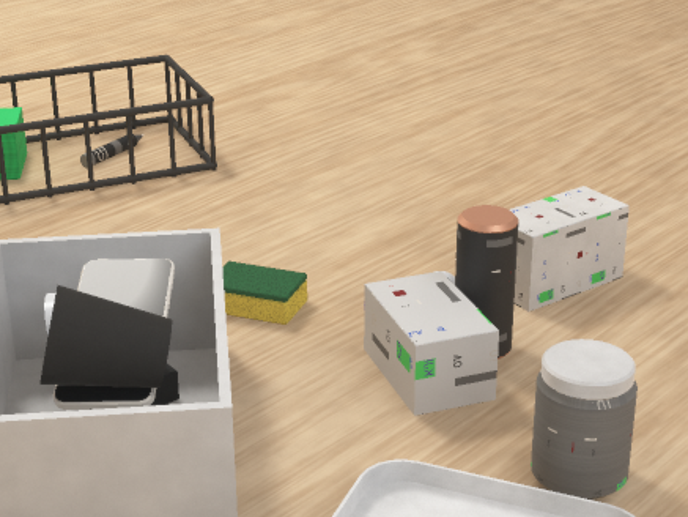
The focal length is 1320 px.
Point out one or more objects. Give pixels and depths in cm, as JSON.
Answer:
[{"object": "marker", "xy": [109, 150], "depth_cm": 164.7}, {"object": "cup", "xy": [104, 342], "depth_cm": 95.2}, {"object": "can", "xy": [488, 265], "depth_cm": 115.0}]

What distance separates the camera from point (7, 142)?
5.169 ft

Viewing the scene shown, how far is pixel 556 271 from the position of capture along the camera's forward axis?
128.4cm

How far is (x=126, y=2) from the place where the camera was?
7.698 feet

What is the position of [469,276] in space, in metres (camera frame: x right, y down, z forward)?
(0.110, 0.016, 1.161)

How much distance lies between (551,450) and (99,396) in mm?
341

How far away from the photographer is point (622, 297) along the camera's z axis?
4.295 feet

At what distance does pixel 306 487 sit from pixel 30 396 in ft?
0.903

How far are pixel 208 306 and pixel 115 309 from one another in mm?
231

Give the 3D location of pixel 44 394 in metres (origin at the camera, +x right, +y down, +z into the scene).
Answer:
(-0.260, 0.118, 1.142)

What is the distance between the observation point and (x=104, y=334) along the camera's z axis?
0.953m

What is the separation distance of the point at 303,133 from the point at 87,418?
35.09 inches

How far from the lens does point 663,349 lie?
1.216m

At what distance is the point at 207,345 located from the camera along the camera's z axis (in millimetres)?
1213

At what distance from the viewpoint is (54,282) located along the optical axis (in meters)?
1.168
